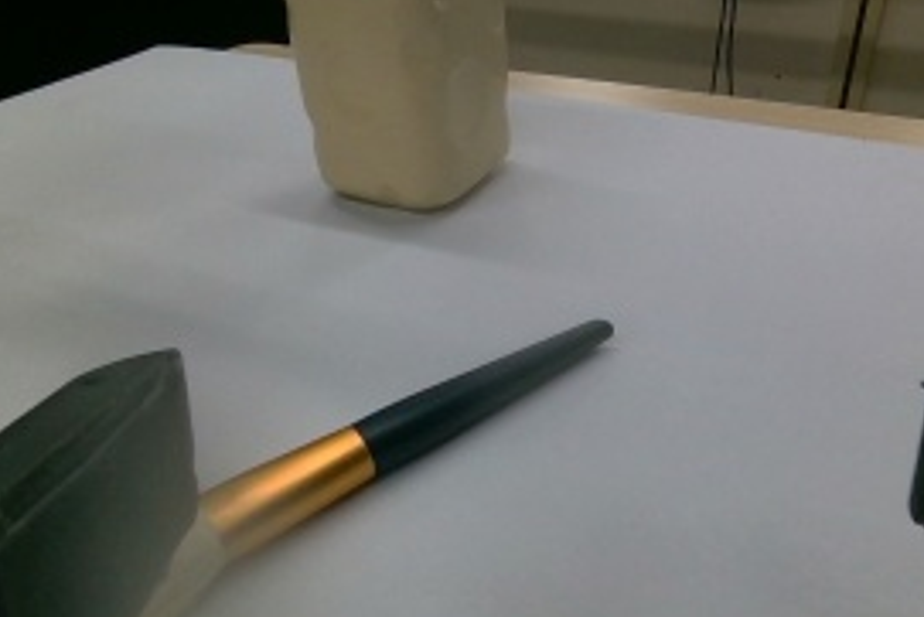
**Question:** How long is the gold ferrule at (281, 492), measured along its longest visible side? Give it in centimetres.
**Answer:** 4.4

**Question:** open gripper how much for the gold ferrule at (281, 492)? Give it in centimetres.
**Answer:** 1.7

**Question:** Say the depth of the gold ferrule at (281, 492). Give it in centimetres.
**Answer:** 20.2

